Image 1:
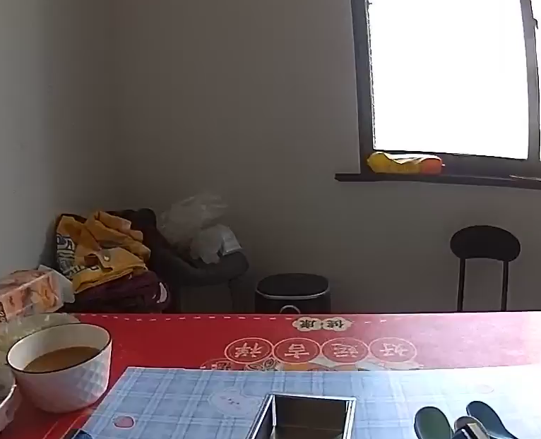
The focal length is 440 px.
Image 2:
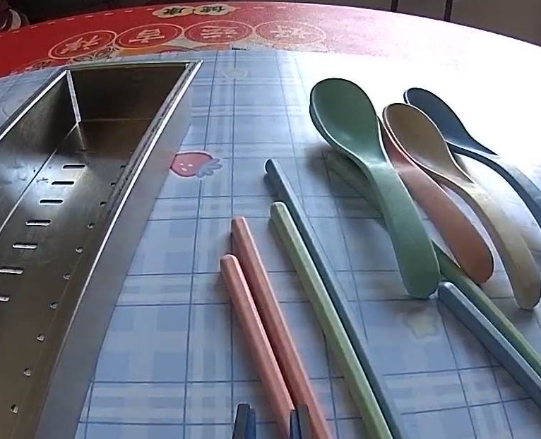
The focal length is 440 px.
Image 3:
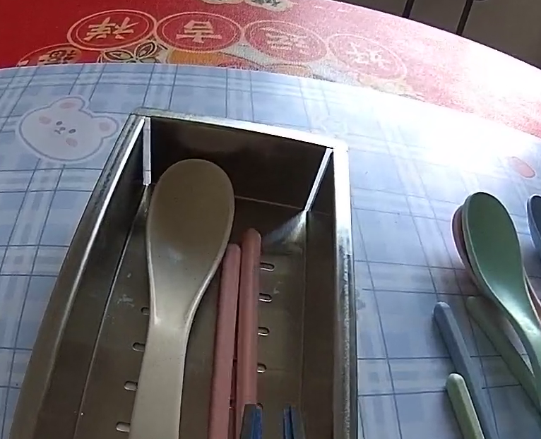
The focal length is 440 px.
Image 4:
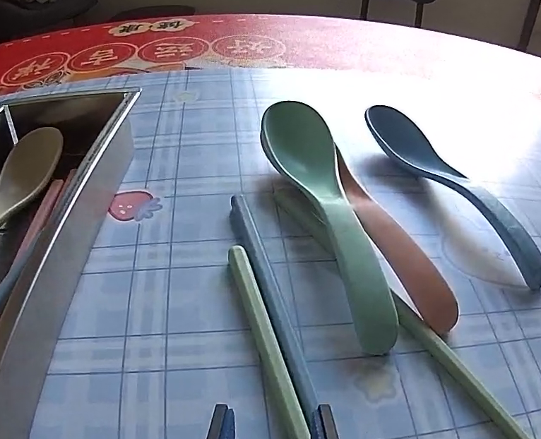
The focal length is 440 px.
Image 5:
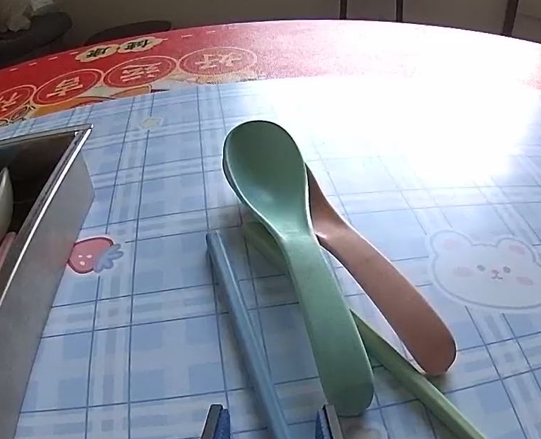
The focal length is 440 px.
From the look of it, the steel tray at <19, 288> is 13.8 centimeters from the camera.
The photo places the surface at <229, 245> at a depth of 19.5 centimeters.
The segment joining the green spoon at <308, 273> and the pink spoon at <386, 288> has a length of 2.9 centimeters.
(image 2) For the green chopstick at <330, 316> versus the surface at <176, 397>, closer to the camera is the surface at <176, 397>.
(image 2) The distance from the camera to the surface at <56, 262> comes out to 17.9 centimeters.
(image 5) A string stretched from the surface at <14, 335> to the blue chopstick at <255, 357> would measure 8.8 centimeters.
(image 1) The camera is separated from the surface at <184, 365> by 59.0 centimeters.
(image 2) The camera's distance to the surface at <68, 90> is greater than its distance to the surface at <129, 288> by 8.6 centimeters.
